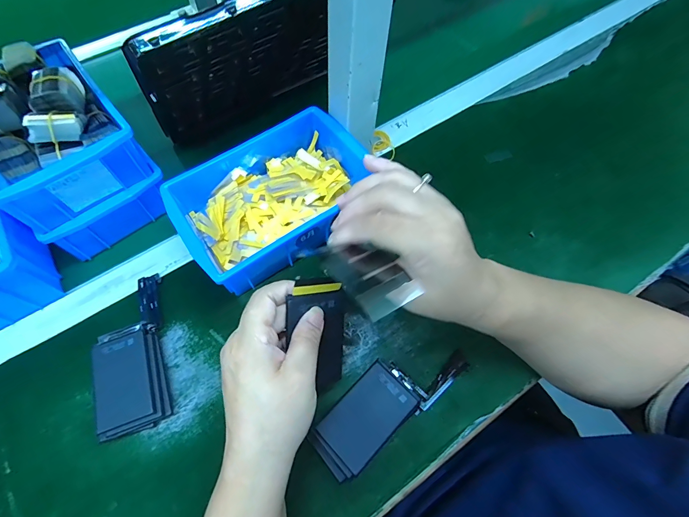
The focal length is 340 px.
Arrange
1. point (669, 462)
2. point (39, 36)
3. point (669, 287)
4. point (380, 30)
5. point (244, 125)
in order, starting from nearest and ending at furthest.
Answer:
1. point (669, 462)
2. point (380, 30)
3. point (244, 125)
4. point (39, 36)
5. point (669, 287)

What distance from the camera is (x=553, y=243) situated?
1.297 ft

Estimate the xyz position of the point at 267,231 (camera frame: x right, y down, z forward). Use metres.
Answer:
(-0.083, -0.029, 0.356)

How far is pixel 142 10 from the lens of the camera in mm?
641

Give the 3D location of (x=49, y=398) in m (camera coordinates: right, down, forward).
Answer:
(-0.280, 0.132, 0.304)

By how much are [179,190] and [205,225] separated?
0.174 feet

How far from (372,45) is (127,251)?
358mm

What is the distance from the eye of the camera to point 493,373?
32.5 centimetres

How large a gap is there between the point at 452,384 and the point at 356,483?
4.65 inches

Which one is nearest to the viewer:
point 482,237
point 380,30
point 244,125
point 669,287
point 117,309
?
point 380,30

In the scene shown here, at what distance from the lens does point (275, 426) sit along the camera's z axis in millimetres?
196

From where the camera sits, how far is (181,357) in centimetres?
32.3

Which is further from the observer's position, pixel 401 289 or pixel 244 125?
pixel 244 125

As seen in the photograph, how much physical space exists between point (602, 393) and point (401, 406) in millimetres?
162

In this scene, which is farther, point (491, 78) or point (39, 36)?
point (39, 36)

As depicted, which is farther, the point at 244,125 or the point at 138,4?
the point at 138,4

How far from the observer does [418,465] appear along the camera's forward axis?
28.8 cm

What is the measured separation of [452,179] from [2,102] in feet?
1.588

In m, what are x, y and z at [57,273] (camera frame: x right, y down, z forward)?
(-0.319, 0.017, 0.356)

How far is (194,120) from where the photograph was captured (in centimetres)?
43.6

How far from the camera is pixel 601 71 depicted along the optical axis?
0.565 m

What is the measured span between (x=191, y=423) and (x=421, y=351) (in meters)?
0.221

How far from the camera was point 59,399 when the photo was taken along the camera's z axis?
30.5 centimetres
